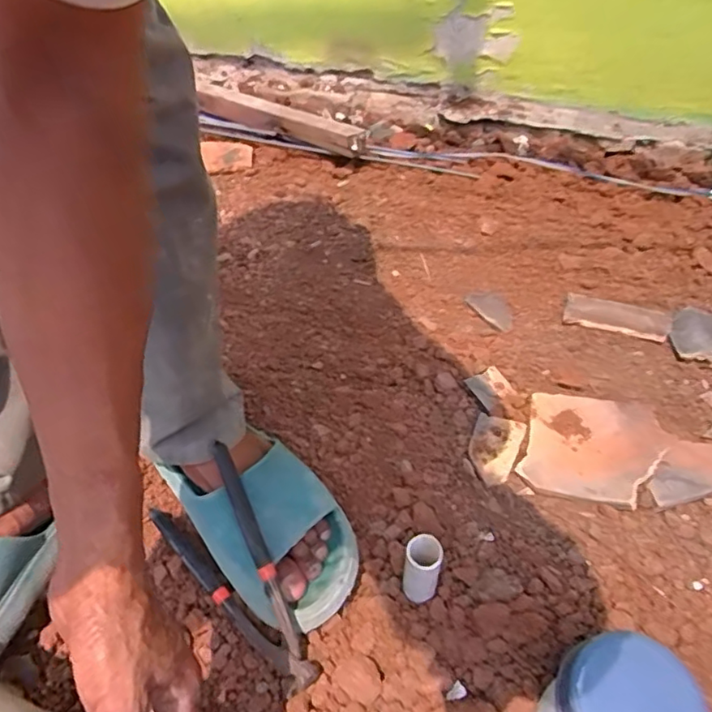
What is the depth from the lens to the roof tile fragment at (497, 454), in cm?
68.3
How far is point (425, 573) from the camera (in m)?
0.534
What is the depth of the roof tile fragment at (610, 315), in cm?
82.4
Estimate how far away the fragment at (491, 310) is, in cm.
85.5
